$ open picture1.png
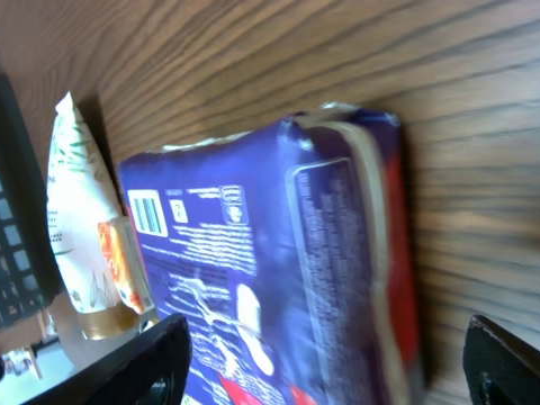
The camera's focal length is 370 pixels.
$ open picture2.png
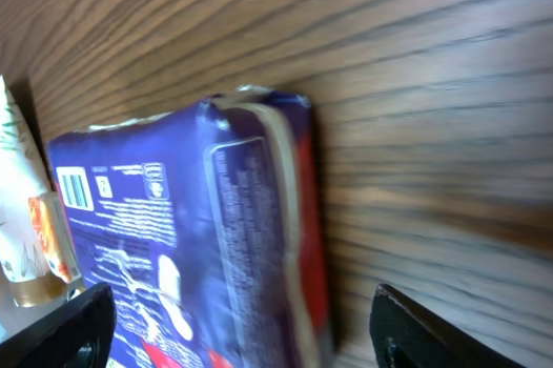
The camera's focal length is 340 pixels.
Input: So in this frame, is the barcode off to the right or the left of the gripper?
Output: left
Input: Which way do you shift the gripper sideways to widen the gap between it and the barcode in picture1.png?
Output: right
